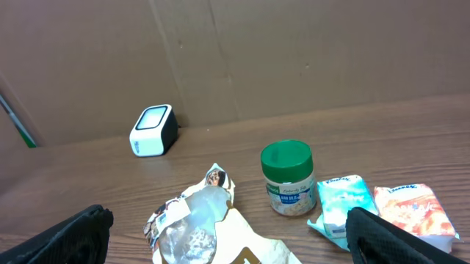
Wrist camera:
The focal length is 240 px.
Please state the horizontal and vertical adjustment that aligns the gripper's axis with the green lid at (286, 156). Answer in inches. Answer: It's 3 inches right and 3 inches down in the gripper's frame.
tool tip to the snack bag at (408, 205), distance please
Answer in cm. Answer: 22 centimetres from the fingertips.
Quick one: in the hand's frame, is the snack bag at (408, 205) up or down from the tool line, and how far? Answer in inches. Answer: The TCP, moving up or down in the tool frame to center on the snack bag at (408, 205), needs to go 4 inches down.
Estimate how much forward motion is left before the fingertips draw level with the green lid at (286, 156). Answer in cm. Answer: Roughly 19 centimetres.
